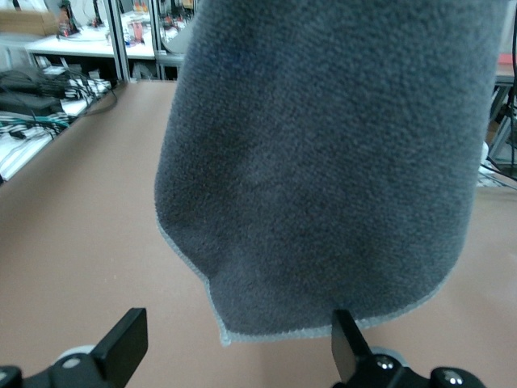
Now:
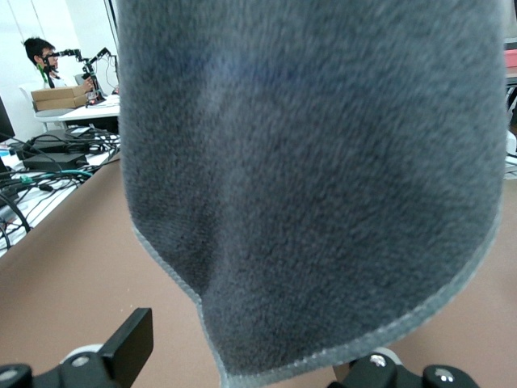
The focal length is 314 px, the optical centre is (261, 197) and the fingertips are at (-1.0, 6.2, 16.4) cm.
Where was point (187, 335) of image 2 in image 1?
[176, 299]
